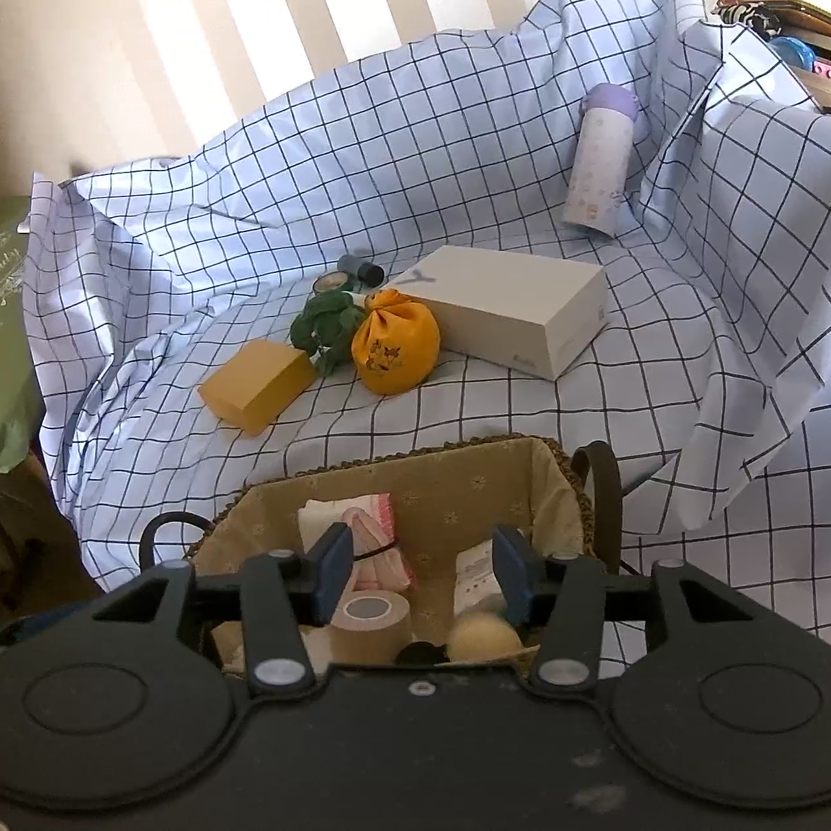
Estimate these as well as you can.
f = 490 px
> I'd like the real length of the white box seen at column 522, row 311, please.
15.3 cm
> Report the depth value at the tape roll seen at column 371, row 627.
24.0 cm
